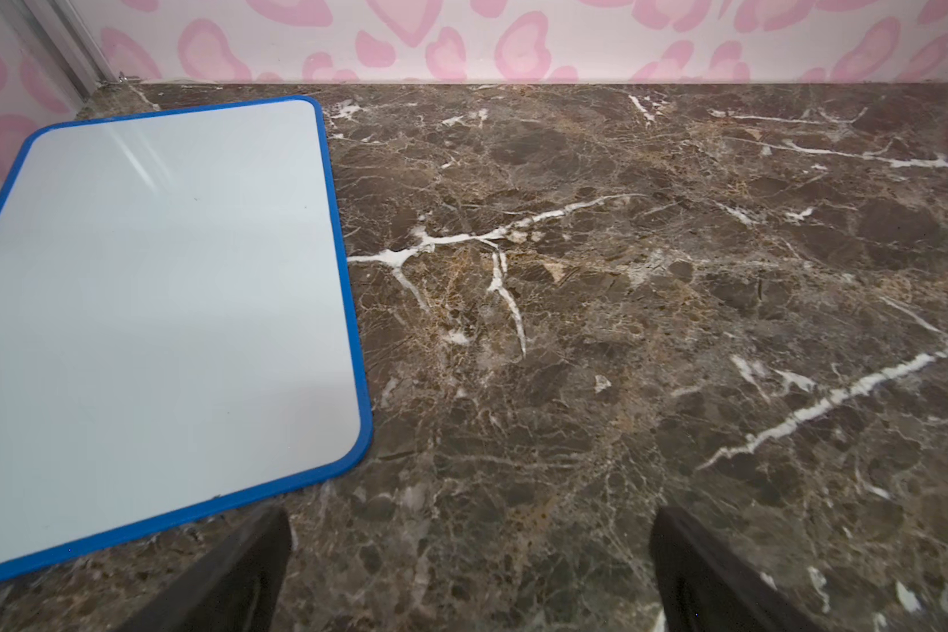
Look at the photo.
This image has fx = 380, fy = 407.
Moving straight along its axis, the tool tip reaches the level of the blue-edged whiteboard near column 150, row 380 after 4 in.
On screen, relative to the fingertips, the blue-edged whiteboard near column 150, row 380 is higher.
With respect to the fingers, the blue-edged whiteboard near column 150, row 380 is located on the left.
